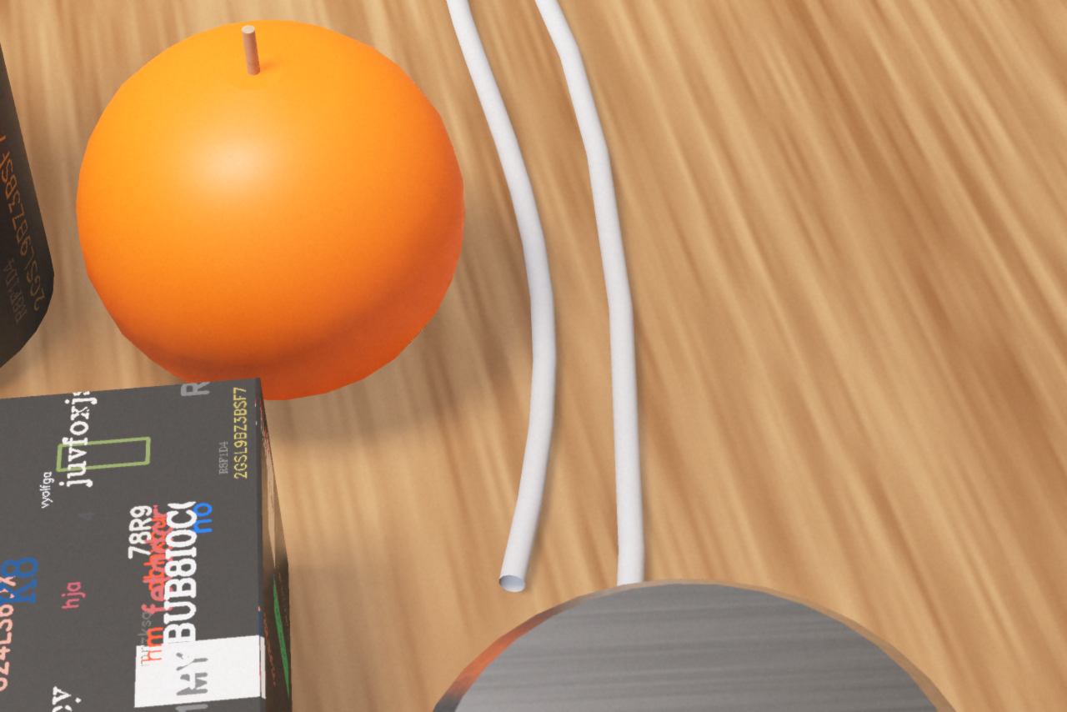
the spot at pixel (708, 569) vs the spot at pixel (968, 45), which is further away spot at pixel (968, 45)
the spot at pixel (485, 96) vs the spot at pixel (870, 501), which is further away spot at pixel (485, 96)
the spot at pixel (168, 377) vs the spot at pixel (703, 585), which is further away spot at pixel (168, 377)
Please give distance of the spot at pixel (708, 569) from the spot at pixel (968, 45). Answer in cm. 18.0
